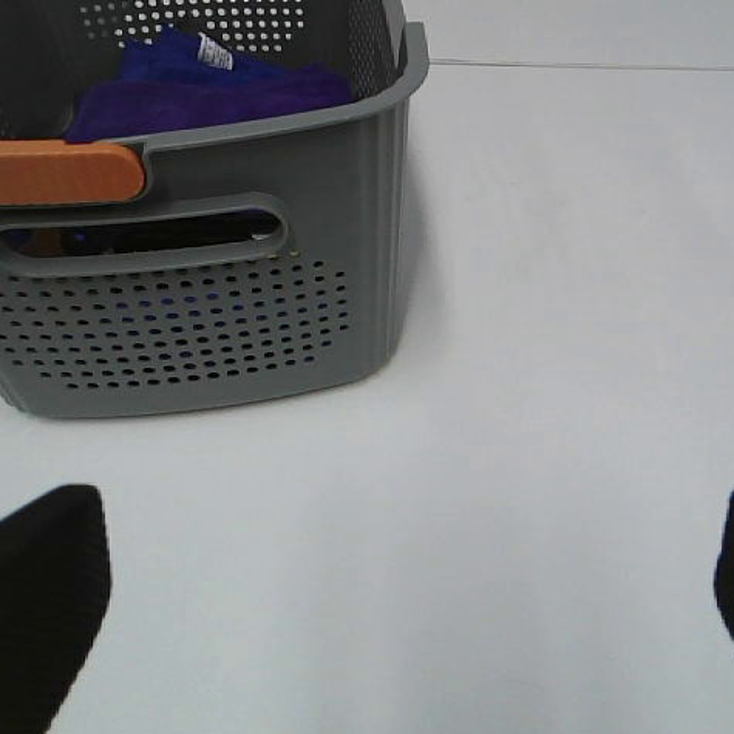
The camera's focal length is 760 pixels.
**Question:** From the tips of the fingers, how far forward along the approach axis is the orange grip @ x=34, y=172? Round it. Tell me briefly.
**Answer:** The approach depth from the fingertips to the orange grip @ x=34, y=172 is about 18 centimetres.

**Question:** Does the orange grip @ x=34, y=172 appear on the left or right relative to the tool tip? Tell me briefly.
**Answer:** For alignment with the orange grip @ x=34, y=172, the direction of travel is left.

